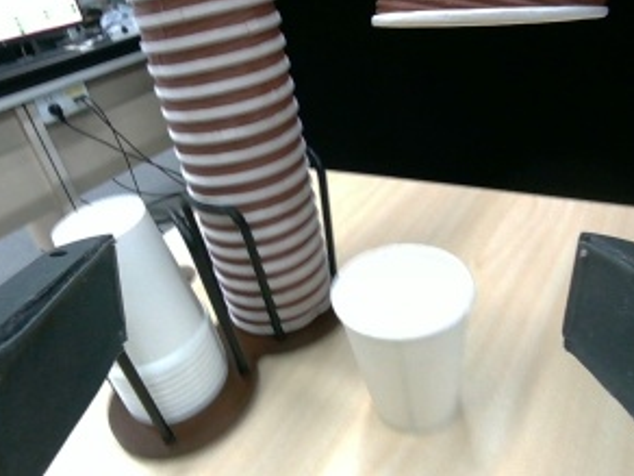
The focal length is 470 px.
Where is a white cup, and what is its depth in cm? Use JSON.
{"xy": [407, 331], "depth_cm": 22.8}
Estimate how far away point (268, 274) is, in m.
0.328
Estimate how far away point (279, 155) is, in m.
0.301
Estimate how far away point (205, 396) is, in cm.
30.9
